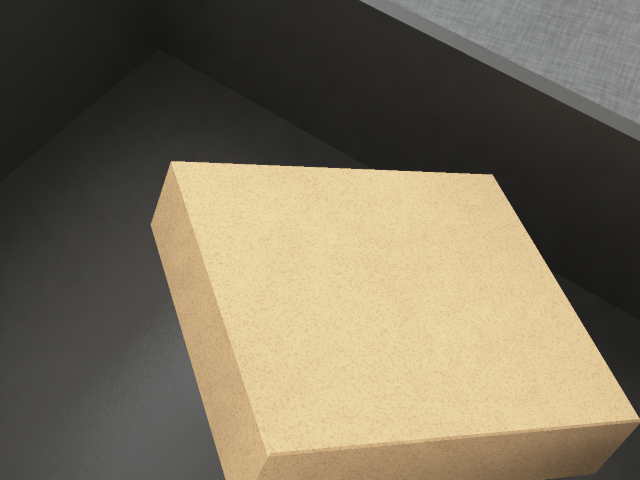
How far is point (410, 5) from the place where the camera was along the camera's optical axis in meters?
0.692

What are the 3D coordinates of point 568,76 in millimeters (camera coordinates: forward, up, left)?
(657, 102, -155)

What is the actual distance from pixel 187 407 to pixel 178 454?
0.025 m

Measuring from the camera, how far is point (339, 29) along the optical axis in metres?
0.540

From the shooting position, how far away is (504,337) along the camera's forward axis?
1.346 feet

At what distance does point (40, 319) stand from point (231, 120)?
0.166 meters

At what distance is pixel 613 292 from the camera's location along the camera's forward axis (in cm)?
54.7

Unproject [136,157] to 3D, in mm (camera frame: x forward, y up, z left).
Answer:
(606, 47, 106)

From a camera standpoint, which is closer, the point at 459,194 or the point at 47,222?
the point at 459,194

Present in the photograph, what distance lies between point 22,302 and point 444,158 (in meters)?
0.233

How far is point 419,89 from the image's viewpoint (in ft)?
1.749

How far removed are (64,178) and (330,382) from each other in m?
0.288

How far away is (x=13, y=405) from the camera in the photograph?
512mm

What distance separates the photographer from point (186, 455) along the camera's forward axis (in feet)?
1.638

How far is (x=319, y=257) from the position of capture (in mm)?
407

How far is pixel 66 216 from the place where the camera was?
0.580 m

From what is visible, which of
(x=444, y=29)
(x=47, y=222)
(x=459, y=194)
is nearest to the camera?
(x=459, y=194)

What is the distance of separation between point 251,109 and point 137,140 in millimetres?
70

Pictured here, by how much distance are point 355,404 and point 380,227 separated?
9.6 cm

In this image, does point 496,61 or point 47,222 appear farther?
point 47,222

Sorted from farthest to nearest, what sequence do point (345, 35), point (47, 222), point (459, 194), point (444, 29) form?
point (47, 222)
point (345, 35)
point (444, 29)
point (459, 194)

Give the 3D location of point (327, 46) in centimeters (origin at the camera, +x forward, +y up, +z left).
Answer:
(55.5, 10.2, -0.4)
